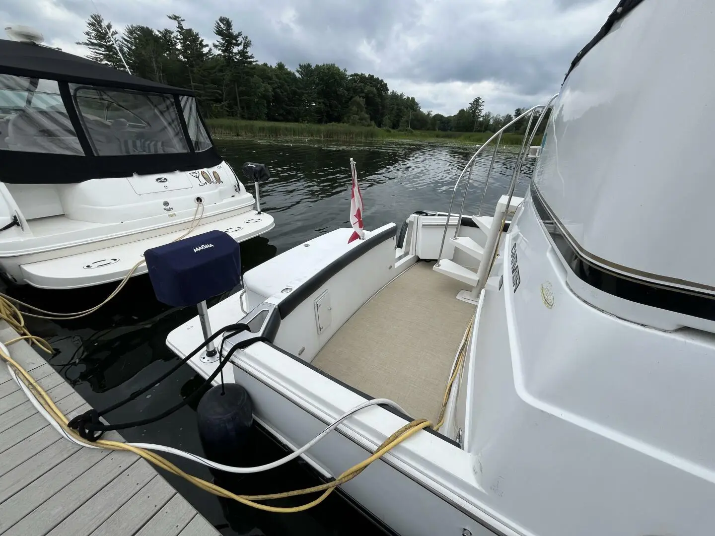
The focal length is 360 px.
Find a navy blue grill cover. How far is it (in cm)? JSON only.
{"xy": [194, 268], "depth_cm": 176.0}
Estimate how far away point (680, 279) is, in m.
0.99
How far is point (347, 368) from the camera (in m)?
2.54
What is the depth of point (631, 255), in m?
1.02
